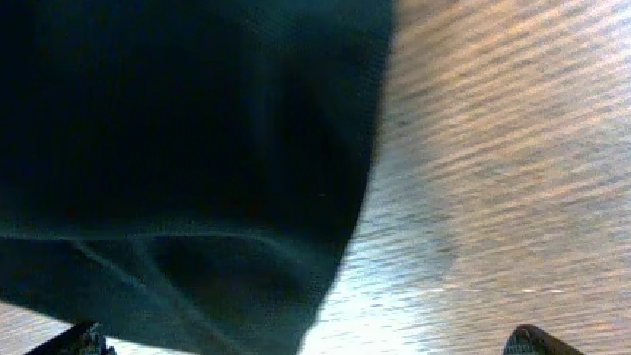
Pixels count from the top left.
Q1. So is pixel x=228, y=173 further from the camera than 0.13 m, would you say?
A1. no

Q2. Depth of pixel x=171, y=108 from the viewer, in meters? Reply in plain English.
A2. Pixel x=171, y=108 lies at roughly 0.076 m from the camera.

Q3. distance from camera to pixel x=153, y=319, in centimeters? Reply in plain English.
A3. The distance between the lens and pixel x=153, y=319 is 11.6 cm.

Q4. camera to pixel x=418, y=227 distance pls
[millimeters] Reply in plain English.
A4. Pixel x=418, y=227 is at a depth of 106 mm.

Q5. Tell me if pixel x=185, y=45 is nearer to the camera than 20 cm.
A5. yes

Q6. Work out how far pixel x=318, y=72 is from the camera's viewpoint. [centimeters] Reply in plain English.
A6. In camera coordinates, pixel x=318, y=72 has a depth of 7.8 cm.

